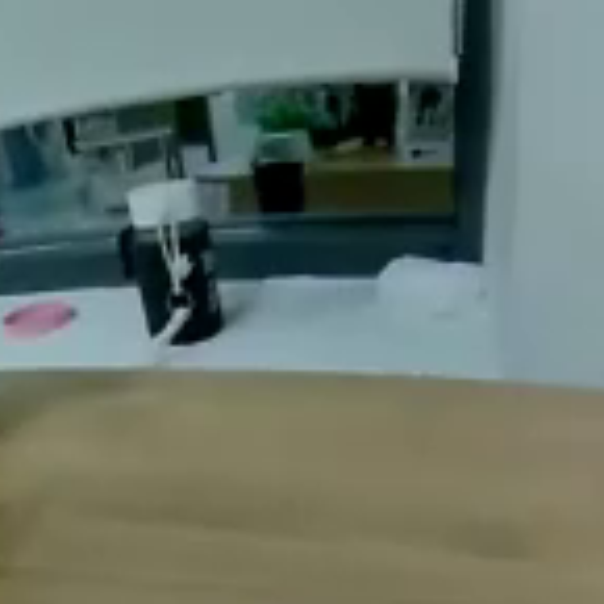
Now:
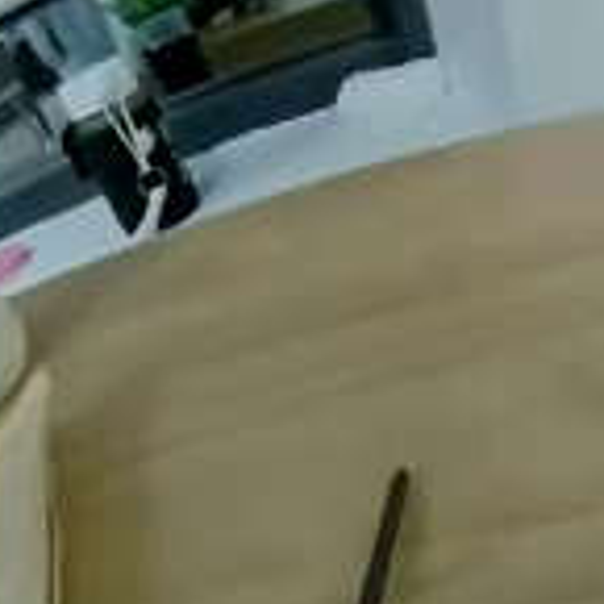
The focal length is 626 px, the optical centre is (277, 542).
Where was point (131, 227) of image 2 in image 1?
[152, 330]
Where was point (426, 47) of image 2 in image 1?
[473, 253]
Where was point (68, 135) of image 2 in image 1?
[126, 235]
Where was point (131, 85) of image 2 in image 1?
[189, 212]
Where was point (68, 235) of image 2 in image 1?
[111, 310]
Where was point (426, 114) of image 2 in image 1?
[442, 319]
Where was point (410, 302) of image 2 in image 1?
[249, 524]
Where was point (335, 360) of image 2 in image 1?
[162, 554]
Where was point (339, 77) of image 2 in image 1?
[392, 252]
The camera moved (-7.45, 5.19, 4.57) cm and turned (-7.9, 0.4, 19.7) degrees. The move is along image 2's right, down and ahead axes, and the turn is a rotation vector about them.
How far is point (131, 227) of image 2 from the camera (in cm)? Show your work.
Same point in image 1: (152, 330)
Lens distortion: too large to triangulate
Depth ≈ 54.6 cm
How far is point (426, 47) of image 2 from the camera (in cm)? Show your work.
Same point in image 1: (473, 253)
Lens distortion: too large to triangulate
Depth ≈ 54.9 cm
